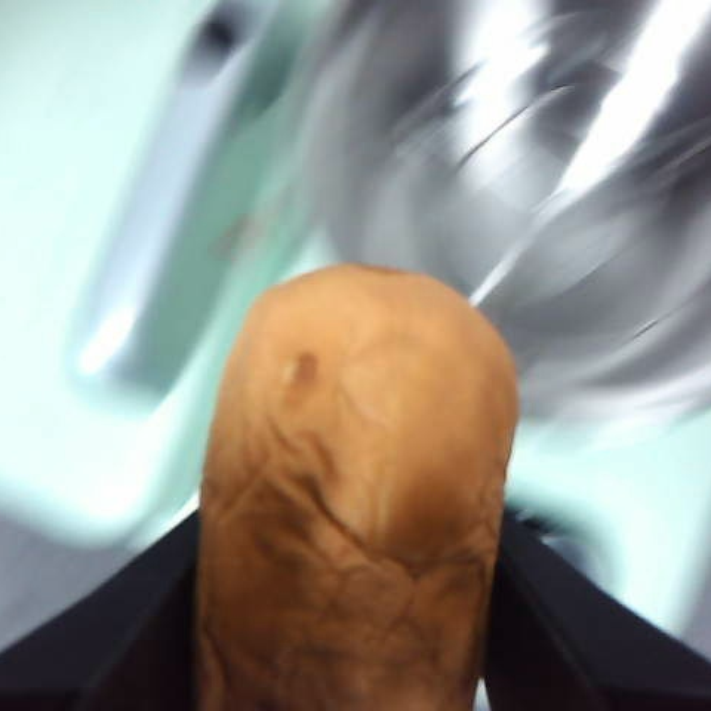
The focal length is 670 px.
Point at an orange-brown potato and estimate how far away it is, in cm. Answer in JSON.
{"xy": [366, 414], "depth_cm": 8.7}
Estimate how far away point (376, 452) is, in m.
0.085
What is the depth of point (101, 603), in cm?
8.4
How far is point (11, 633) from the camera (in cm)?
33.4
